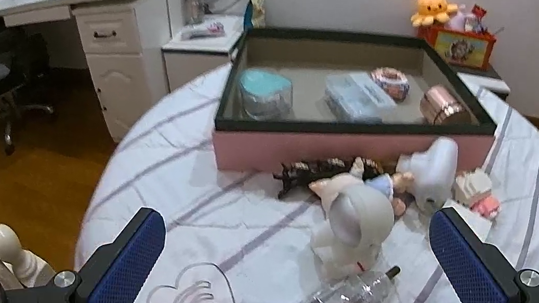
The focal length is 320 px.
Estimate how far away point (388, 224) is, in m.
0.199
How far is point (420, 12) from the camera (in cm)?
126.1
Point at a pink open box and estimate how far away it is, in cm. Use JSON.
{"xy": [302, 148], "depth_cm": 28.7}
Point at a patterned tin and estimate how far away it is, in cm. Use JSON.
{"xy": [389, 83], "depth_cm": 40.2}
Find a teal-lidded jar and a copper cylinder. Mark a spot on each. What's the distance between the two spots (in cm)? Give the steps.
Teal-lidded jar: pixel (265, 93), depth ≈ 34.2 cm
Copper cylinder: pixel (445, 106), depth ≈ 33.1 cm
Difference in the image plane ≈ 20.1 cm
Depth difference = 34.2 − 33.1 = 1.1 cm
Straight-line distance = √(difference in the image plane² + depth difference²) = √(20.1² + 1.1²) = 20.1 cm
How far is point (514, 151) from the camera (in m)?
0.332
